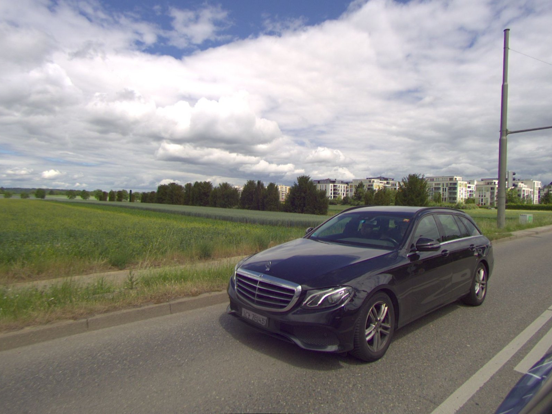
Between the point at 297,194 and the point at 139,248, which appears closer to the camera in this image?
the point at 139,248

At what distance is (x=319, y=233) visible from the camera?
5144 millimetres

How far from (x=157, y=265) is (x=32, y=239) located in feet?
17.0

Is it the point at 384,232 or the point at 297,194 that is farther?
the point at 297,194

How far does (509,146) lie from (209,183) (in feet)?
189

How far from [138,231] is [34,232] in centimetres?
416

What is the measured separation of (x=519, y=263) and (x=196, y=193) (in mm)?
67729

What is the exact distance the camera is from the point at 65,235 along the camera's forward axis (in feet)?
46.6

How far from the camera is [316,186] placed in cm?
4736

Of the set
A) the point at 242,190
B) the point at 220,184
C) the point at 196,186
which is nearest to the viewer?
the point at 242,190

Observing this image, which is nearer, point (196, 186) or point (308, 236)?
point (308, 236)

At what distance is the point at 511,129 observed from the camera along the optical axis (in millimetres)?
19144

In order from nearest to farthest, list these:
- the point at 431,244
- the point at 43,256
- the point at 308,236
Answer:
the point at 431,244 < the point at 308,236 < the point at 43,256

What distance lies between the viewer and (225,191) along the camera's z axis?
63581 mm

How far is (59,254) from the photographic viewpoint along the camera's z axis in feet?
34.7

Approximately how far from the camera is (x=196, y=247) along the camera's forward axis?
1324 cm

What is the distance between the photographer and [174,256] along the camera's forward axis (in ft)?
41.4

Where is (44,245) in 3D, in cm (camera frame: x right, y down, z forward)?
(-741, 118, 1066)

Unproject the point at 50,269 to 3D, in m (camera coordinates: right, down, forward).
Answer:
(-6.69, 1.78, 9.89)

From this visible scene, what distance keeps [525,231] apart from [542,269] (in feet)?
36.9

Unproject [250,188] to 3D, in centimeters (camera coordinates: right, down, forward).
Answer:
(-427, -309, 5781)

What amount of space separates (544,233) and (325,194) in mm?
28365

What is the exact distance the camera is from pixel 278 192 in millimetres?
53907
